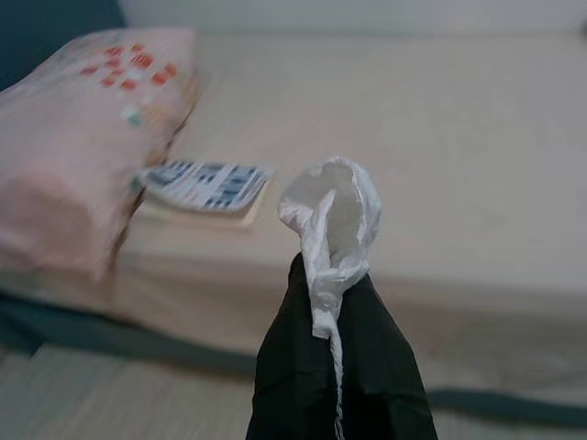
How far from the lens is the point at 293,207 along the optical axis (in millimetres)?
93

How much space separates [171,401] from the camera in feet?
2.681

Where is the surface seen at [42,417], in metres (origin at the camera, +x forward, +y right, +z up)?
(0.819, -0.555, -0.431)

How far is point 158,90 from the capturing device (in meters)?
0.701

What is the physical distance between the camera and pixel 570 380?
531 mm

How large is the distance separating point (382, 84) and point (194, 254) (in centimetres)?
58.8

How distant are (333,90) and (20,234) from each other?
2.132ft

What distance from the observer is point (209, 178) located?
616 mm

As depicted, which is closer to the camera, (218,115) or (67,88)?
(67,88)

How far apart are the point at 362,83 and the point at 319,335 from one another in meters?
0.873

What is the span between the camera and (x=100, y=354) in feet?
2.929

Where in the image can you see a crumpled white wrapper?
(330, 214)

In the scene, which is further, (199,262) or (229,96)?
(229,96)

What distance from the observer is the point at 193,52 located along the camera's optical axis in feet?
2.764

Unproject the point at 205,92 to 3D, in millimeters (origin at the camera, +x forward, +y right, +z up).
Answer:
(870, -210, 300)

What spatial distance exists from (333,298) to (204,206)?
50.2 centimetres

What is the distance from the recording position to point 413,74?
2.876 ft

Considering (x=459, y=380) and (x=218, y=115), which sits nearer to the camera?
(x=459, y=380)
